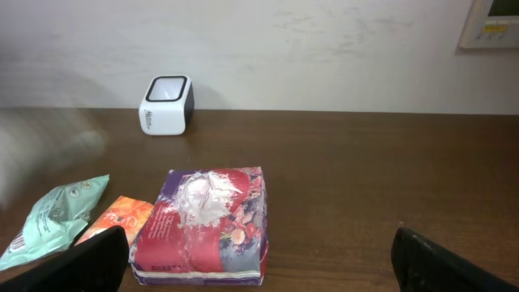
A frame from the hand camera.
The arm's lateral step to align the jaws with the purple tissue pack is 5 centimeters to the left.
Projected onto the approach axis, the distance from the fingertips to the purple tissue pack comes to 12 centimeters.
